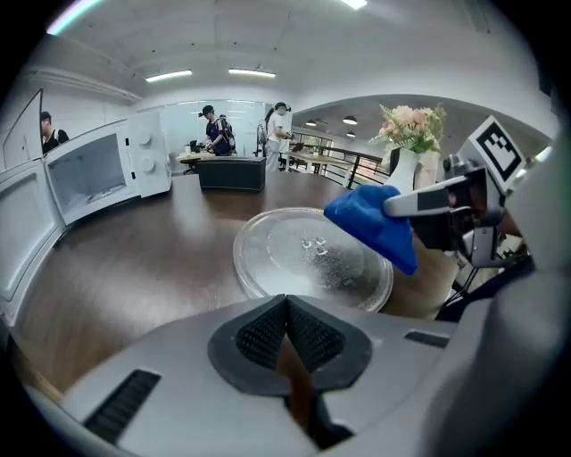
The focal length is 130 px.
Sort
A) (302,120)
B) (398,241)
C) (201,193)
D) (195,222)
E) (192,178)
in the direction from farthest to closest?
(302,120), (192,178), (201,193), (195,222), (398,241)

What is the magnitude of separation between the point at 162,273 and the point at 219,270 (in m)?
0.083

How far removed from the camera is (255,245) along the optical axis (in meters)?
0.203

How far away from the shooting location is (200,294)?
133 mm

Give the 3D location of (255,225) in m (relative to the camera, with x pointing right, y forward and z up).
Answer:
(-0.054, 0.243, 0.005)

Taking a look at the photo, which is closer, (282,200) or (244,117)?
(282,200)

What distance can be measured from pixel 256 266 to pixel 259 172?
0.984 feet

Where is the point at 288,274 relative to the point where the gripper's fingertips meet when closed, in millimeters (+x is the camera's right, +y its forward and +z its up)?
(-3, 57, -6)

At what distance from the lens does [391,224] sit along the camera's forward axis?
0.463 ft

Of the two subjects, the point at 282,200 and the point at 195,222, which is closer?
the point at 195,222

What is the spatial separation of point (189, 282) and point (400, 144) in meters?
0.484

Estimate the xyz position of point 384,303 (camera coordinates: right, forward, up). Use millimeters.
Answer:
(130, 138, -98)

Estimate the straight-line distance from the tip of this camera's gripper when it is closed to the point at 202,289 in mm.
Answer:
111

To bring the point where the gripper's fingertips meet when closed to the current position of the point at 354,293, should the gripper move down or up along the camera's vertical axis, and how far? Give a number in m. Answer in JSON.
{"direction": "down", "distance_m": 0.028}

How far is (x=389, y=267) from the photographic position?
181mm

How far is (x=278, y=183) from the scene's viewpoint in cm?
51.3

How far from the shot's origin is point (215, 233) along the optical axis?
22.7cm

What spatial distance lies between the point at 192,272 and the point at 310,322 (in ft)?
0.525

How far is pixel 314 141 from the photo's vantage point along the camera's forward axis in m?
4.956

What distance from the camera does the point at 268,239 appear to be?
217mm

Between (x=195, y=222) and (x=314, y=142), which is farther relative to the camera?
(x=314, y=142)

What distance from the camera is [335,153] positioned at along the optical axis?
10.260 ft

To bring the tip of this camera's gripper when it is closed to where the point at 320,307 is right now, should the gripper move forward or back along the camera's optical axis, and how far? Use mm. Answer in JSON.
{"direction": "back", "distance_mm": 27}

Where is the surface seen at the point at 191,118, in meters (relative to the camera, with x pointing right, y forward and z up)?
(-3.071, 3.154, 3.619)

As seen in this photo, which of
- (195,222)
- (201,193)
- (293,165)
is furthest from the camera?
(293,165)

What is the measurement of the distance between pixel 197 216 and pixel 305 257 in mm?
243

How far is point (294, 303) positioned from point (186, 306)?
0.398 feet
